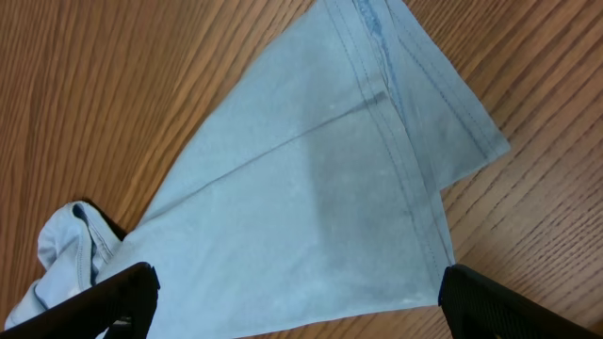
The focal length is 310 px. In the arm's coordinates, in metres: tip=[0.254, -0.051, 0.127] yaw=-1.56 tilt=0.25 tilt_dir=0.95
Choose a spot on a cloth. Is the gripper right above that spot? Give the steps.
Cloth: pixel (289, 235)
Spot straight below the gripper: (337, 165)
Gap right in the image: about -0.037 m
Gap up in the image: about -0.062 m
Image right, in the arm's axes = (cos(yaw), sin(yaw)) = (cos(-1.56), sin(-1.56)) = (0.011, -1.000)
Image up, in the arm's axes = (-sin(yaw), cos(yaw)) = (1.000, 0.011)
Move = gap right * image right + gap up * image up = -0.037 * (0.011, -1.000) + (-0.062) * (1.000, 0.011) = (-0.062, 0.036) m
Goal = tip + move = (0.254, -0.051) + (-0.062, 0.036) = (0.192, -0.015) m
Length of the move = sqrt((-0.062)^2 + 0.036^2) = 0.072 m
Lined up (within 0.02 m)? 0.072 >= 0.02, so no
